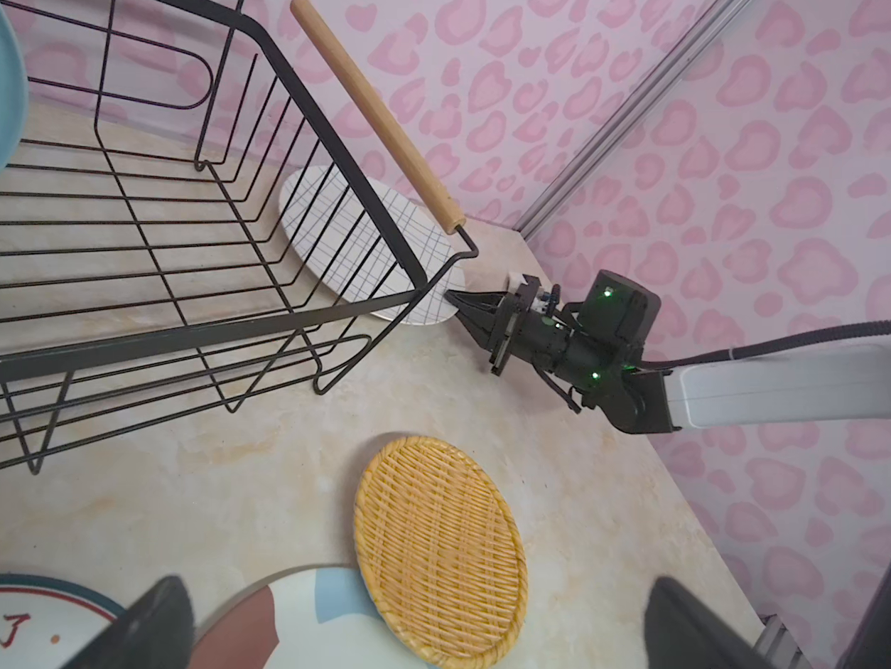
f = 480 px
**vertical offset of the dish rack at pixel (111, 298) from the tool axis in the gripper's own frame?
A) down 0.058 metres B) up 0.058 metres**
A)

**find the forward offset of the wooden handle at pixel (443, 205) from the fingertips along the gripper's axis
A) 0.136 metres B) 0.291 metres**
B)

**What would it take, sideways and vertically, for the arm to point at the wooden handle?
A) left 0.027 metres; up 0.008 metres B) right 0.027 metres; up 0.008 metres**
B)

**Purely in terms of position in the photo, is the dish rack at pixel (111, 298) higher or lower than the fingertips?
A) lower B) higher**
B)

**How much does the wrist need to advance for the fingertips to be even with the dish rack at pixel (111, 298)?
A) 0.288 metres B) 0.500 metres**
A)

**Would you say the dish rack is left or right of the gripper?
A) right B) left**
B)

